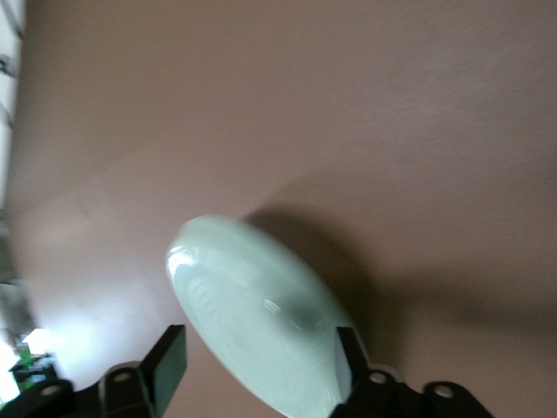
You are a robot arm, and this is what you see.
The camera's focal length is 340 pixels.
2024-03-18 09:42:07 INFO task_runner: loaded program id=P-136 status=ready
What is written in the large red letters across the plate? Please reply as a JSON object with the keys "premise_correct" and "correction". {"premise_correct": false, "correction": "The plate has no large red letters across it; its surface is plain."}
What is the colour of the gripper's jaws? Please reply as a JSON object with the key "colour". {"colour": "black"}
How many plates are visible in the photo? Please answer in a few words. One plate
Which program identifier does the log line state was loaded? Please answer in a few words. P-136
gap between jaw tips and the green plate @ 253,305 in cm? 4.7
